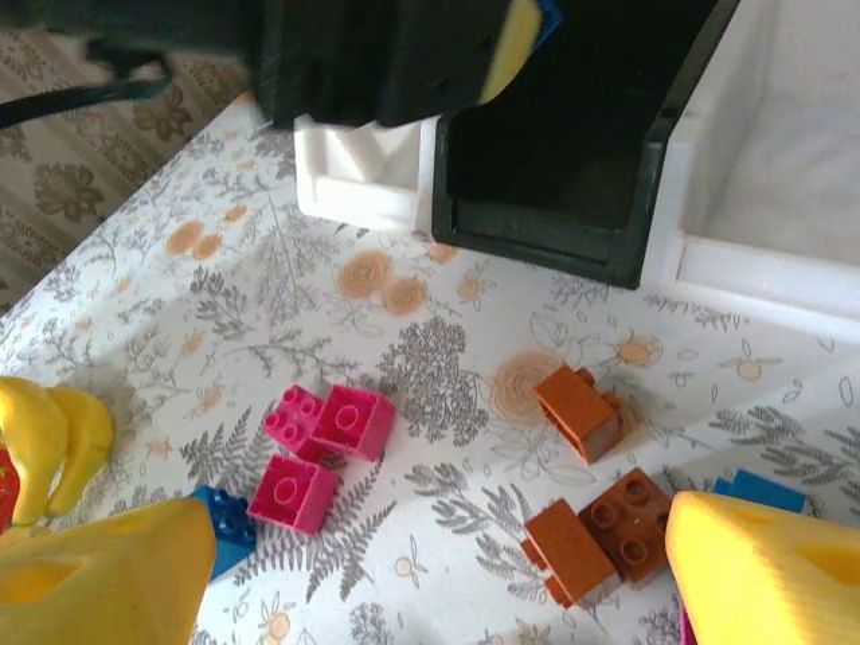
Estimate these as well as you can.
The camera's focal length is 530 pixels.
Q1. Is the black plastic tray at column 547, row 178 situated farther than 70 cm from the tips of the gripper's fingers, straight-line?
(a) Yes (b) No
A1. (b)

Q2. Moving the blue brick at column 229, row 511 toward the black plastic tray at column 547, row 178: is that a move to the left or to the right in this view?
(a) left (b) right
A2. (b)

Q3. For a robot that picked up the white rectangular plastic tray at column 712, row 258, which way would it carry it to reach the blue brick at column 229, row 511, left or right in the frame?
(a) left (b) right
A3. (a)

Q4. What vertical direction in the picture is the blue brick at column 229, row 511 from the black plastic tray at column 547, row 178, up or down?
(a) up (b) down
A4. (b)

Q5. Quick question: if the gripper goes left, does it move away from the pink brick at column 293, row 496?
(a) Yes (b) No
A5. (b)

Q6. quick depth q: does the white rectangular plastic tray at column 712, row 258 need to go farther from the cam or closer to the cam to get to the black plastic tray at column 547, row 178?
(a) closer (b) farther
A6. (b)

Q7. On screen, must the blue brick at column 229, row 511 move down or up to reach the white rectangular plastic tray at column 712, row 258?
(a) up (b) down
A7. (a)

